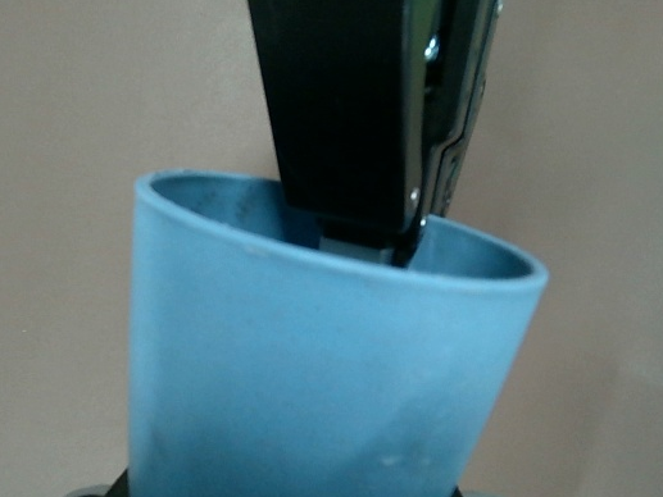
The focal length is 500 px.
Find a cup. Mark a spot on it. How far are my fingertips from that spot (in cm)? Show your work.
Where the fingertips would meet: at (290, 472), depth ≈ 16.4 cm
Cup: at (313, 388), depth ≈ 8.1 cm
Forward = object depth - fingertip depth = 8.1 - 16.4 = -8.3 cm
Right of the fingertips ≈ 0.9 cm
Down from the fingertips ≈ -4.5 cm
Straight-line distance = sqrt(forward^2 + right^2 + down^2) = sqrt((-8.3)^2 + 0.9^2 + (-4.5)^2) = 9.5 cm
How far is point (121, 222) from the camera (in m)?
0.389
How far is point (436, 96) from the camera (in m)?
0.124
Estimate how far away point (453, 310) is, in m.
0.083
